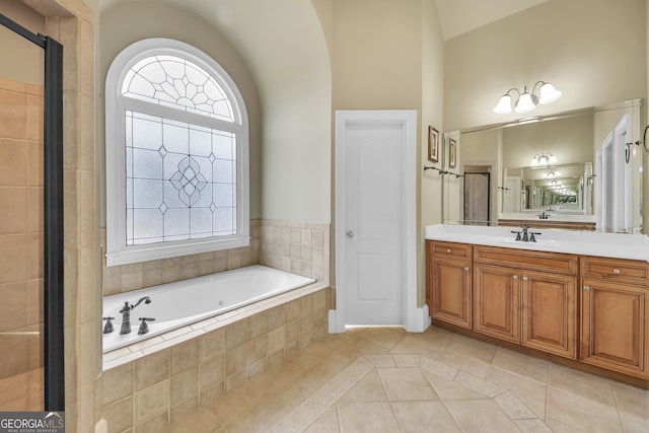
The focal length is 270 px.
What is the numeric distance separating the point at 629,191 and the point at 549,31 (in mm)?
1458

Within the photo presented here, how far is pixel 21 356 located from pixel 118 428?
1.92 feet

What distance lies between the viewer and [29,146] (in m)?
0.91

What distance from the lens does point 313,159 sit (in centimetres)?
253

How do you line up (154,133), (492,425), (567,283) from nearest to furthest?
(492,425) < (567,283) < (154,133)

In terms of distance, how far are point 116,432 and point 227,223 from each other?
1882 mm

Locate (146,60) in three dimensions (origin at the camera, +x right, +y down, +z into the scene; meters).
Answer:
(-1.50, -1.32, 2.28)

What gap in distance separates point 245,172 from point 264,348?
1.83 metres

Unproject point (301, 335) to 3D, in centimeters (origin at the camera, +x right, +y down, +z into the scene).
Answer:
(-18, 95, 215)

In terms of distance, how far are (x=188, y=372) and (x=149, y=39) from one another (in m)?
2.53

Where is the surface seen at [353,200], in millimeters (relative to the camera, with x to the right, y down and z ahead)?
(271, -152, 2520)

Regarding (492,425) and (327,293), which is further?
(327,293)

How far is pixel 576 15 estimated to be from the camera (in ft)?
7.10

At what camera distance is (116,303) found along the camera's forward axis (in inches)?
76.1

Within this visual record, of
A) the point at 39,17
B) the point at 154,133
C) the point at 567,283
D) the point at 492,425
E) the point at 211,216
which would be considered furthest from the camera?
the point at 211,216

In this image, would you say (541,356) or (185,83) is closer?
(541,356)

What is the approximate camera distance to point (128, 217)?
219 centimetres

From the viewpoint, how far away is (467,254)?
7.57 feet

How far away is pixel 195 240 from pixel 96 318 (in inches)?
65.2

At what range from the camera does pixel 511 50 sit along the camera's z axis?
2.47 meters

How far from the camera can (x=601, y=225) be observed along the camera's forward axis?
2.06 metres

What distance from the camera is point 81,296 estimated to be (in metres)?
0.94
